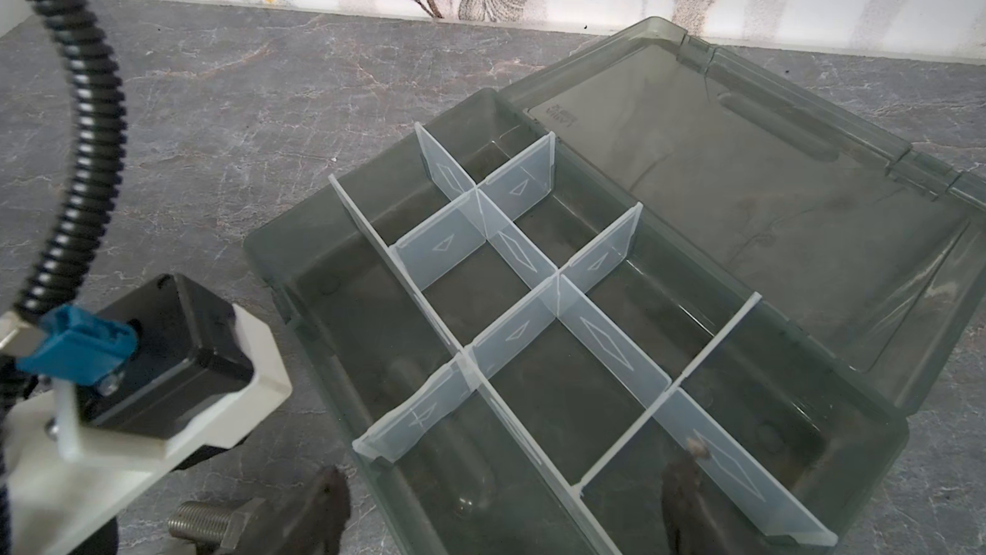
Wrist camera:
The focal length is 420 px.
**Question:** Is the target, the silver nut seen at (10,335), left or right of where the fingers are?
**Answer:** left

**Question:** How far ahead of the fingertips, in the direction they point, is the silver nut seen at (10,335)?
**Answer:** 0.6 cm

